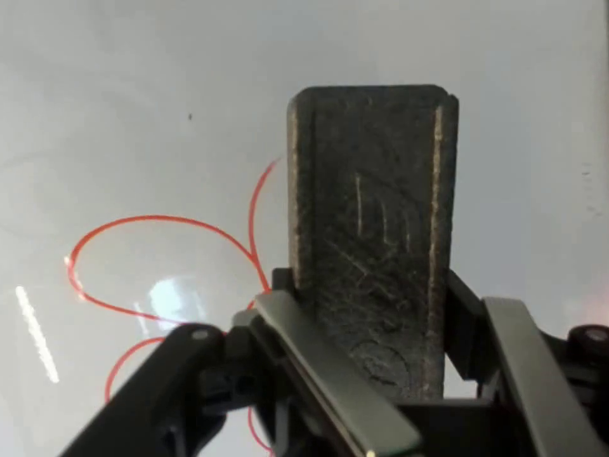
**Question:** Looking at this photo, what's the depth of the dark block-shaped duster at (372, 191)? Tell me briefly.
**Answer:** 0.140 m or so.

**Question:** Looking at this photo, what's the depth of the spot at pixel (385, 51)? Tell me briefly.
**Answer:** 0.279 m or so.

**Question:** Looking at this photo, what's the depth of the spot at pixel (575, 160)? Tell me briefly.
**Answer:** 0.345 m or so.

